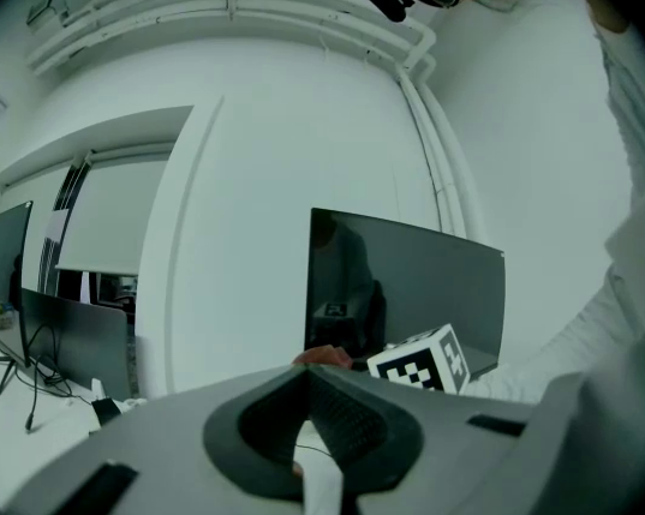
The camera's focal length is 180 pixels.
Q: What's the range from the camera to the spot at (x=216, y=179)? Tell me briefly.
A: 50.8 centimeters, roughly.
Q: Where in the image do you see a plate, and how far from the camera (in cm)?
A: I can't find the plate in this picture.
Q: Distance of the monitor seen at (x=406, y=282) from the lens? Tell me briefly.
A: 32.6 centimeters, roughly.
